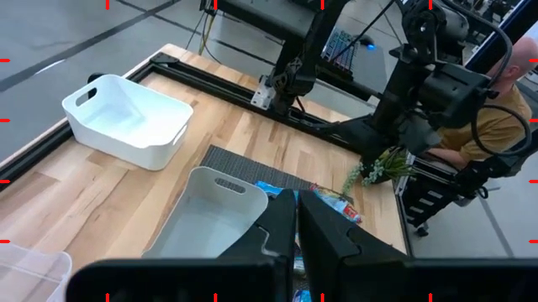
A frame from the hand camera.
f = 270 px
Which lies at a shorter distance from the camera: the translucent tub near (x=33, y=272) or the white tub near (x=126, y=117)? The translucent tub.
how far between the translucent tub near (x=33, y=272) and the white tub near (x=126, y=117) 46.1 centimeters.
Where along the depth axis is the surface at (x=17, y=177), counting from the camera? 52.6 centimeters.
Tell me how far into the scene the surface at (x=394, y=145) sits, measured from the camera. 46.1 centimeters.
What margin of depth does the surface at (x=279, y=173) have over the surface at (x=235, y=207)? 18.1 centimeters.
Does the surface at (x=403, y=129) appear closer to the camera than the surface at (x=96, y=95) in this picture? Yes.
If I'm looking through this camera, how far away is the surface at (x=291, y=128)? 101.9 centimeters.
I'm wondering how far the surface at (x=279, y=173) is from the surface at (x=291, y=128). 24.9 centimeters.
